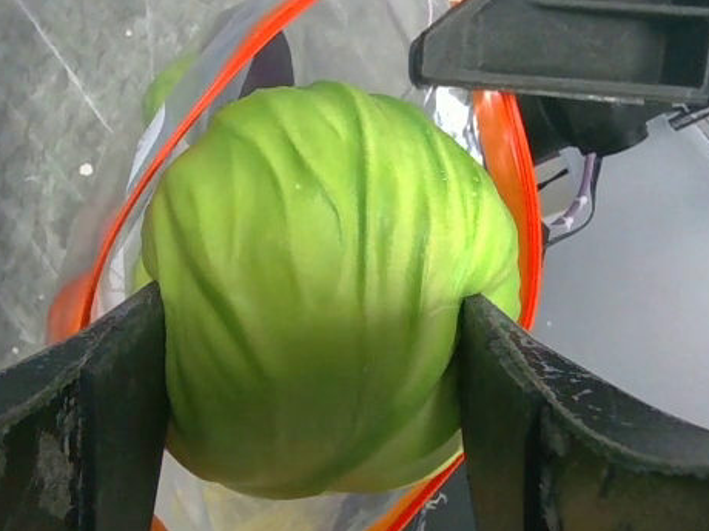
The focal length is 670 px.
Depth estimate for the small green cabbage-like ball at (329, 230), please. Looks like 12.4 centimetres.
